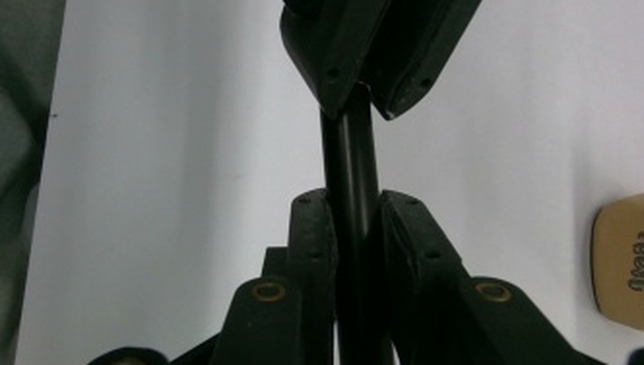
please estimate depth for the slim black pen at pixel 354,288
(1) 38 millimeters
(2) 82 millimeters
Answer: (2)
Could you estimate how far the point at 212,193 is from the camera?
(1) 38 millimeters
(2) 82 millimeters
(3) 177 millimeters
Answer: (3)
For my depth test, please say which of the point at 156,121 and the point at 489,160 is the farther object.
(1) the point at 489,160
(2) the point at 156,121
Answer: (1)
